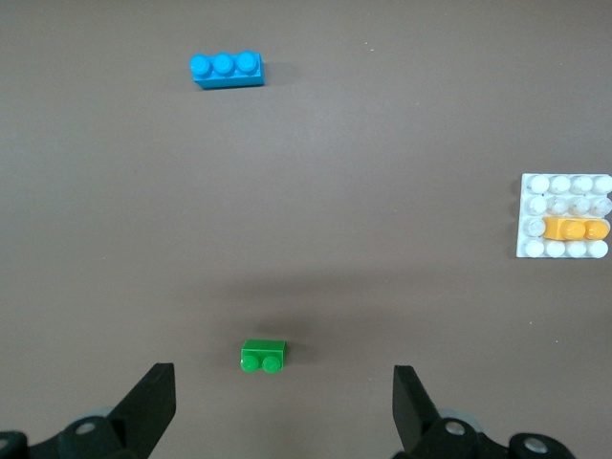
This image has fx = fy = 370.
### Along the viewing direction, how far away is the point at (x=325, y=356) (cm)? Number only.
59.4

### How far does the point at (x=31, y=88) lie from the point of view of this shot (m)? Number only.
0.549

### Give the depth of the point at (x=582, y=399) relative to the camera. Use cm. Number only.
59.6

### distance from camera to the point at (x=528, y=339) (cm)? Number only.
58.6

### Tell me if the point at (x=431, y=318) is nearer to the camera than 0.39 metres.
No.

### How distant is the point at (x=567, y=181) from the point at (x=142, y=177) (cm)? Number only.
63.2

